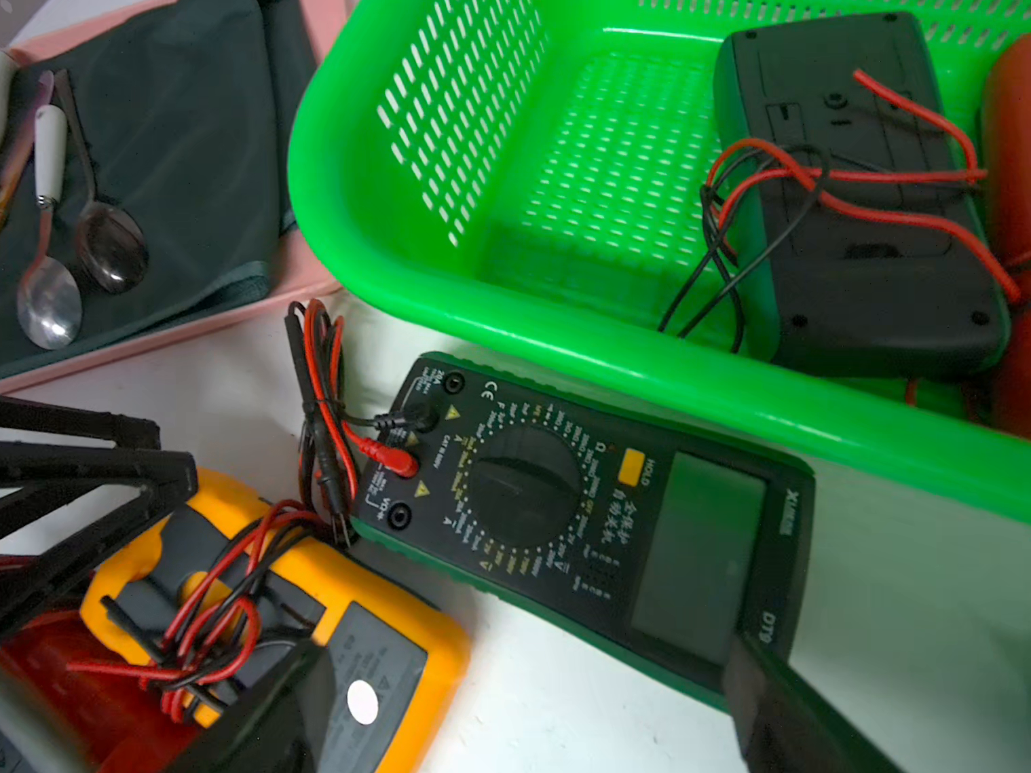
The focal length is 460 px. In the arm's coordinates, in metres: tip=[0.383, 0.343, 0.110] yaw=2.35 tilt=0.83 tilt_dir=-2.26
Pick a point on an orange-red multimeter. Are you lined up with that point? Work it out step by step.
Orange-red multimeter: pixel (394, 645)
Spot straight below the gripper: (550, 632)
Offset right in the picture ≈ -0.053 m
Offset up in the picture ≈ -0.004 m
Picture right, in the arm's axes = (cos(yaw), sin(yaw)) = (cos(2.35), sin(2.35)) = (-0.703, 0.711)
Picture up, in the arm's axes = (-sin(yaw), cos(yaw)) = (-0.711, -0.703)
Move = offset right × picture right + offset up × picture up = -0.053 × (-0.703, 0.711) + (-0.004) × (-0.711, -0.703) = (0.040, -0.035) m
Target = tip + move = (0.383, 0.343) + (0.040, -0.035) = (0.423, 0.308) m
Length of the move = √(0.040² + (-0.035)²) = 0.053 m
Lined up (within 0.02 m)? 0.053 ≥ 0.02, so no
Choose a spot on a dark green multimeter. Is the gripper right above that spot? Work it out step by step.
Dark green multimeter: pixel (634, 526)
Spot straight below the gripper: (550, 632)
Offset right in the picture ≈ 0.031 m
Offset up in the picture ≈ 0.033 m
Picture right, in the arm's axes = (cos(yaw), sin(yaw)) = (cos(2.35), sin(2.35)) = (-0.703, 0.711)
Picture up, in the arm's axes = (-sin(yaw), cos(yaw)) = (-0.711, -0.703)
Move = offset right × picture right + offset up × picture up = 0.031 × (-0.703, 0.711) + 0.033 × (-0.711, -0.703) = (-0.045, -0.001) m
Target = tip + move = (0.383, 0.343) + (-0.045, -0.001) = (0.338, 0.342) m
Length of the move = √((-0.045)² + (-0.001)²) = 0.045 m
Lined up (within 0.02 m)? 0.045 ≥ 0.02, so no
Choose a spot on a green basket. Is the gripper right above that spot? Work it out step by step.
Green basket: pixel (507, 136)
Spot straight below the gripper: (550, 632)
Offset right in the picture ≈ -0.019 m
Offset up in the picture ≈ 0.214 m
Picture right, in the arm's axes = (cos(yaw), sin(yaw)) = (cos(2.35), sin(2.35)) = (-0.703, 0.711)
Picture up, in the arm's axes = (-sin(yaw), cos(yaw)) = (-0.711, -0.703)
Move = offset right × picture right + offset up × picture up = -0.019 × (-0.703, 0.711) + 0.214 × (-0.711, -0.703) = (-0.139, -0.164) m
Target = tip + move = (0.383, 0.343) + (-0.139, -0.164) = (0.244, 0.179) m
Length of the move = √((-0.139)² + (-0.164)²) = 0.215 m
Lined up (within 0.02 m)? 0.215 ≥ 0.02, so no
